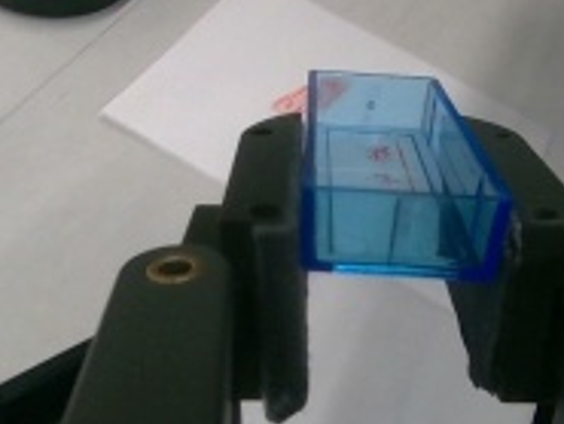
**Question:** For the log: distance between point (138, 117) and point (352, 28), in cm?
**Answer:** 10.5 centimetres

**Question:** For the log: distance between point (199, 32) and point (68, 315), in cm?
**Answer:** 12.8 centimetres

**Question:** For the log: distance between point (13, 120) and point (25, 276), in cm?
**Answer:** 6.0 centimetres

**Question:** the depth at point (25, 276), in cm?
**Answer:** 20.1 centimetres

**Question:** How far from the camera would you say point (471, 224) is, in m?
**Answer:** 0.089 metres

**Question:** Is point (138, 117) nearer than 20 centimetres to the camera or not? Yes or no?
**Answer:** No

